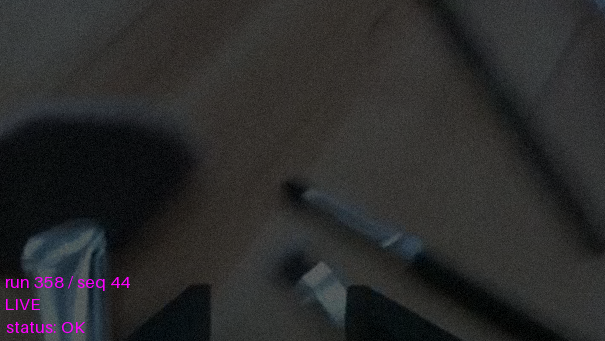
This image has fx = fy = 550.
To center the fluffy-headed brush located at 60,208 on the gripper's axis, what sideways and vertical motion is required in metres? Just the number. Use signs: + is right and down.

(-0.058, -0.006)

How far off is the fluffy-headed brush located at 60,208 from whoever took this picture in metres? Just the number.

0.153

